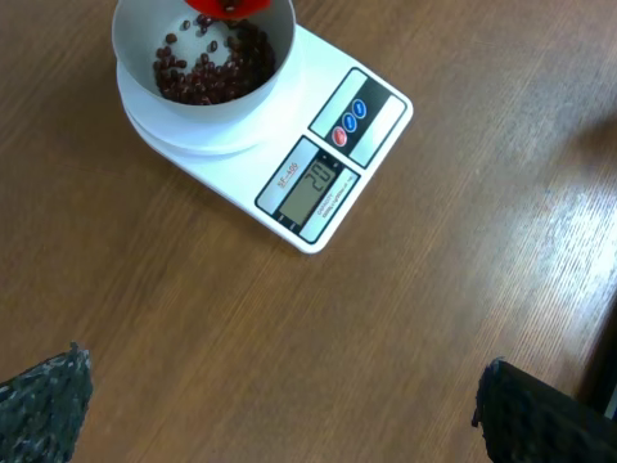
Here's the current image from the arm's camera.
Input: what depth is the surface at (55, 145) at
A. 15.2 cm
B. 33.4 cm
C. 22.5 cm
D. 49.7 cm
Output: B
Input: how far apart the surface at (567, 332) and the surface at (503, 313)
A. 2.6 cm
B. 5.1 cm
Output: B
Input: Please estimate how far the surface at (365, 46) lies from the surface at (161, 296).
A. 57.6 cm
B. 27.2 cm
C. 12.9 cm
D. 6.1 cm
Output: B
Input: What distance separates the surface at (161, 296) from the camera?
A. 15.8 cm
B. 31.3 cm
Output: B
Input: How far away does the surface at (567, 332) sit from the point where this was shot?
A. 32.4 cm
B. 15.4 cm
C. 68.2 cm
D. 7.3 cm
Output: A
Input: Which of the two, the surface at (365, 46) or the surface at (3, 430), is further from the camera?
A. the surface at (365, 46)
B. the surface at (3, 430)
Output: A
